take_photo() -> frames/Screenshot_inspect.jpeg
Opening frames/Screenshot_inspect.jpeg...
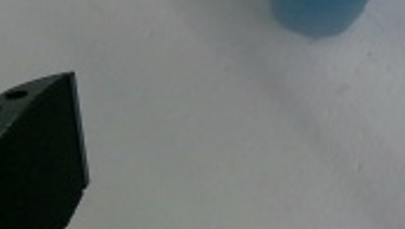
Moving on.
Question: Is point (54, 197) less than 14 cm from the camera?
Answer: Yes

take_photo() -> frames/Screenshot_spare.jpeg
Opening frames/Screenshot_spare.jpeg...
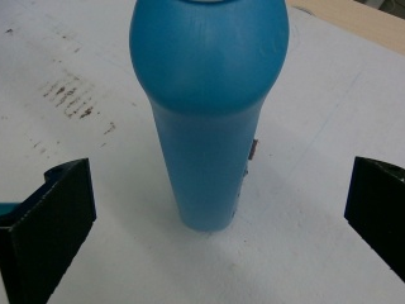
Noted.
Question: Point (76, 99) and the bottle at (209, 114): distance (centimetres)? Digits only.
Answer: 24.1

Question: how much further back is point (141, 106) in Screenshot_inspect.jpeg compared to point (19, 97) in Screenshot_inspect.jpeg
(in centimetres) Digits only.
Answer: 16.1

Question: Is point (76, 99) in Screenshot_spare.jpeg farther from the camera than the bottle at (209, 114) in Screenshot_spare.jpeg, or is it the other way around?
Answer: point (76, 99) in Screenshot_spare.jpeg

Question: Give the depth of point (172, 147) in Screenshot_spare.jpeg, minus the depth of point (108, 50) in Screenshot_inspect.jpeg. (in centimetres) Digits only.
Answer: -15.1

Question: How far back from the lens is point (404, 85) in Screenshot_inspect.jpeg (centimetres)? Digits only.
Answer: 23.5

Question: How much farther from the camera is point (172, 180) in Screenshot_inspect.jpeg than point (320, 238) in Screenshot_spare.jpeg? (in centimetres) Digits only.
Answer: 4.2

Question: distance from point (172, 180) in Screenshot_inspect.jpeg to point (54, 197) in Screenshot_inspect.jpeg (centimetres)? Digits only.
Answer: 15.9

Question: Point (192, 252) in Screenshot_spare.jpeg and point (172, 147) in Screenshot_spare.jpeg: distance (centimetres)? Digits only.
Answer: 12.6

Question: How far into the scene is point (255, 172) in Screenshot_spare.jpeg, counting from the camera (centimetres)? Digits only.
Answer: 23.8

